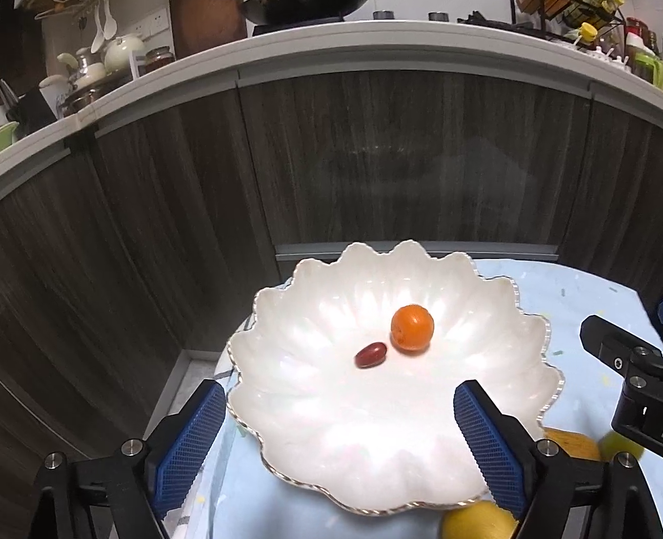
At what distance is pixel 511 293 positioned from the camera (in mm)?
279

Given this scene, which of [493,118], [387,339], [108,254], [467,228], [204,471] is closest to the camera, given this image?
[204,471]

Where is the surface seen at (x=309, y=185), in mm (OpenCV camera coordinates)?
(-37, -143, 524)

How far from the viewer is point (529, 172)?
44.6 cm

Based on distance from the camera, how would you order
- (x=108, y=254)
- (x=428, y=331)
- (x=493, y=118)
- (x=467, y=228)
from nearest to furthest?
(x=428, y=331), (x=493, y=118), (x=467, y=228), (x=108, y=254)

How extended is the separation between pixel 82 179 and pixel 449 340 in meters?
0.725

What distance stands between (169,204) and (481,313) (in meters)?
0.578

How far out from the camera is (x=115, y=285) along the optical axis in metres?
0.607

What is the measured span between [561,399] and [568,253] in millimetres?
424

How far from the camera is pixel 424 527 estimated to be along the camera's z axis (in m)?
0.171

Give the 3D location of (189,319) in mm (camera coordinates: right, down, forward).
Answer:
(-382, 128, 779)

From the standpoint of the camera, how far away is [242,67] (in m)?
0.404

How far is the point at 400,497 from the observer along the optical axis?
166 millimetres

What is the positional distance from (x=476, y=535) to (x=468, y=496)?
32 mm

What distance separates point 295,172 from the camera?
51.1cm

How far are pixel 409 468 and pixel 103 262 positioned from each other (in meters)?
0.698

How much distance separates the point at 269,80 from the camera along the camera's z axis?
16.42 inches

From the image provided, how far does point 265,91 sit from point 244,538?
0.550 m

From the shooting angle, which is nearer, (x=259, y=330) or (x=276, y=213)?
(x=259, y=330)

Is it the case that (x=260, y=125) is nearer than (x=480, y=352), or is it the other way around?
(x=480, y=352)

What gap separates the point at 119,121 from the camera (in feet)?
1.499

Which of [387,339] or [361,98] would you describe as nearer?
[387,339]

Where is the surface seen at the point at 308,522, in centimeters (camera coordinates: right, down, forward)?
(-1.9, 19.2, 18.4)
